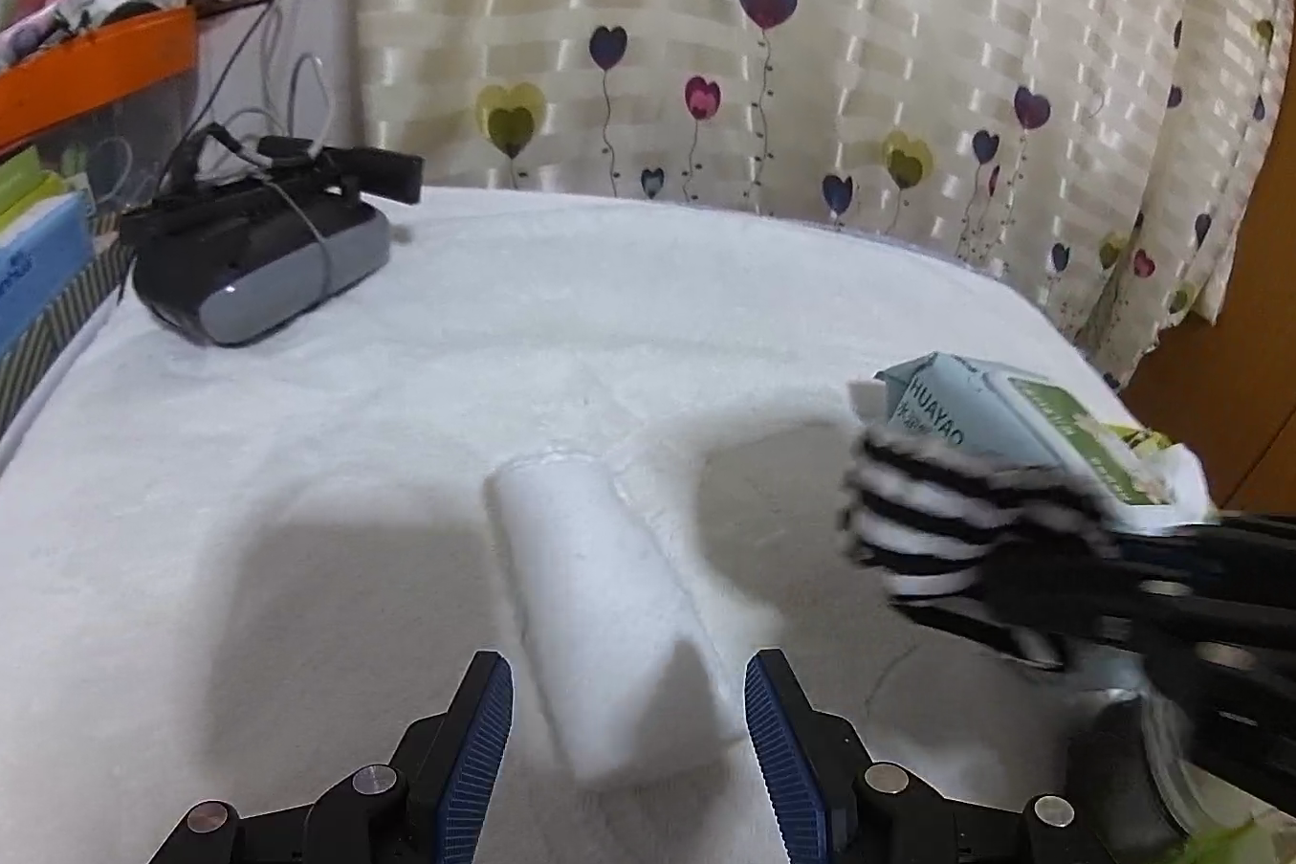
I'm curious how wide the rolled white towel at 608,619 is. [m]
Best guess: 0.05 m.
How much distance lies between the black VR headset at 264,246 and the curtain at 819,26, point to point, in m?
About 0.55 m, straight-line.
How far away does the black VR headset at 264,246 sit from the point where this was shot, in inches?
9 in.
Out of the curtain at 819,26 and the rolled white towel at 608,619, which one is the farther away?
It would be the curtain.
